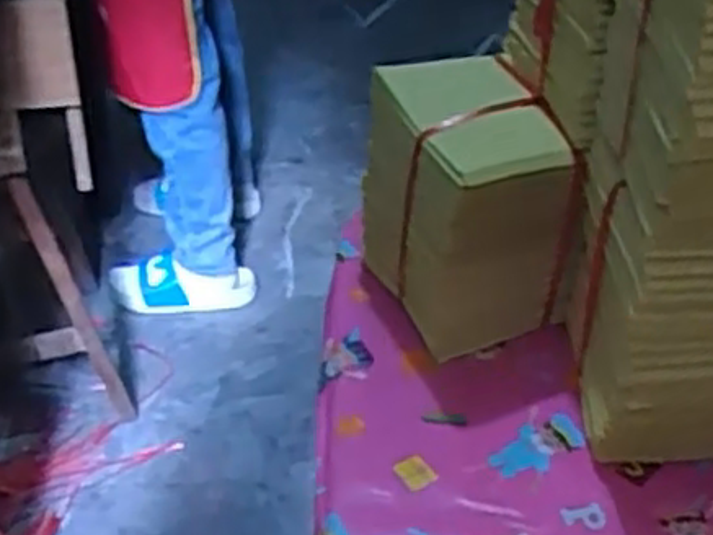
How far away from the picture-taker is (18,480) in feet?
5.160

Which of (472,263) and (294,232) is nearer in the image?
(472,263)

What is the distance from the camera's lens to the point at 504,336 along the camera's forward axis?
649 mm

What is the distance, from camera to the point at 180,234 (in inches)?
69.47

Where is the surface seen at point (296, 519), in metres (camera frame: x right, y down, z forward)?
(-0.079, 0.340, 1.477)

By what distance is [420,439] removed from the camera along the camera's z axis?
23.46 inches

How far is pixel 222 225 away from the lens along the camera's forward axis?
1757 millimetres

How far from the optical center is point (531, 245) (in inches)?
23.12

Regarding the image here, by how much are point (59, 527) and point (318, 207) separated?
0.724m

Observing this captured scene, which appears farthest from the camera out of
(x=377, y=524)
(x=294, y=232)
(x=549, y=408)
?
(x=294, y=232)

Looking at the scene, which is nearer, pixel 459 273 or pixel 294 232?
pixel 459 273

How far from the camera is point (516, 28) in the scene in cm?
64.7

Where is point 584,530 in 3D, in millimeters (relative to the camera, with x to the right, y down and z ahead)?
(119, 137, 551)

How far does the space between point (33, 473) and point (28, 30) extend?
0.613 m

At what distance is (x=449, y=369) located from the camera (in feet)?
2.090

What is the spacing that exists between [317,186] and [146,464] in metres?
0.642

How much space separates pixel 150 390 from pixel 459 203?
1243 millimetres

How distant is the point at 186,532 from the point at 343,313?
877mm

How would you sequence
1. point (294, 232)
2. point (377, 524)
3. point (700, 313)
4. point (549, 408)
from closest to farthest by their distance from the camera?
point (700, 313)
point (377, 524)
point (549, 408)
point (294, 232)

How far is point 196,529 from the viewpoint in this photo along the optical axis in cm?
147.7

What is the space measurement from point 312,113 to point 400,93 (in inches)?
59.91

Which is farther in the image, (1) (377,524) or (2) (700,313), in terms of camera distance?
(1) (377,524)

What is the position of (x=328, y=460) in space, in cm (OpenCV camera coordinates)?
(-1.4, 10.6, 60.0)
